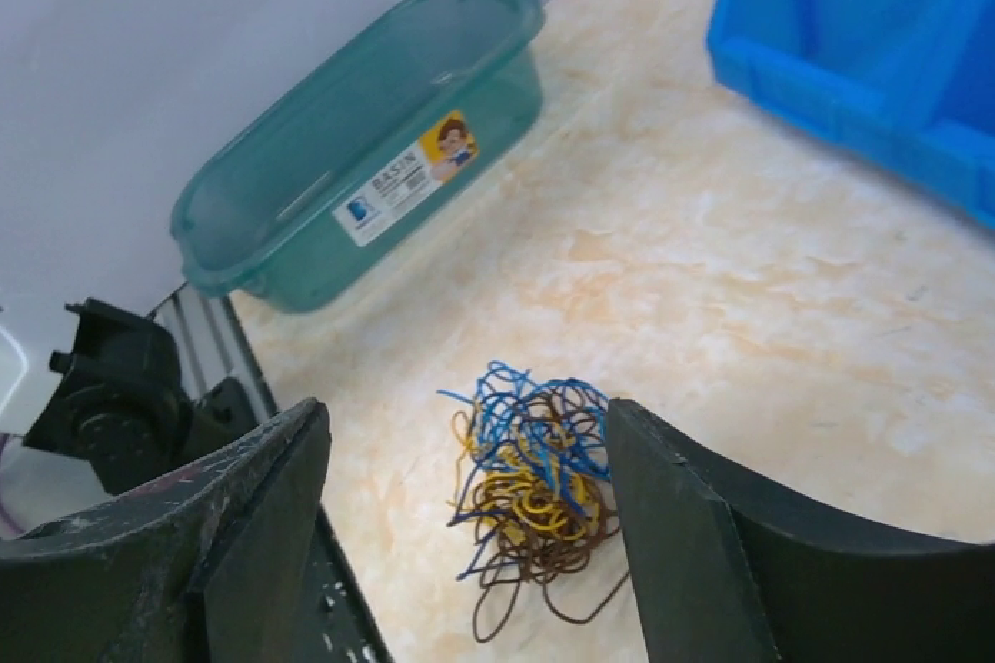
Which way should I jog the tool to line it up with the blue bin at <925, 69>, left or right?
Right

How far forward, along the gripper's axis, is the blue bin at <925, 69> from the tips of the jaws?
18.1 cm

